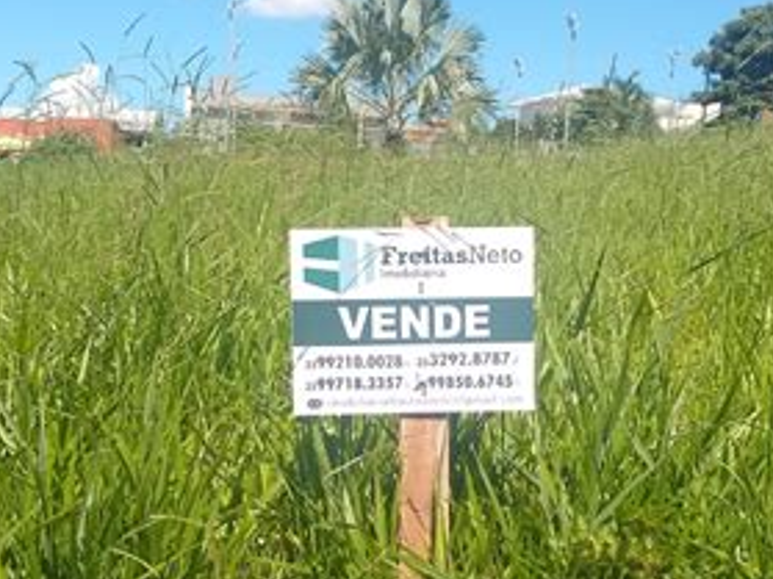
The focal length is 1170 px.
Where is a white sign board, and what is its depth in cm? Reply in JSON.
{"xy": [414, 319], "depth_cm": 292.3}
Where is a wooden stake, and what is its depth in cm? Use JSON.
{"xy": [422, 483], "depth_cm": 293.8}
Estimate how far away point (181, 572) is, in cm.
268.1
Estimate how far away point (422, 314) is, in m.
2.92
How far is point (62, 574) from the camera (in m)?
2.55
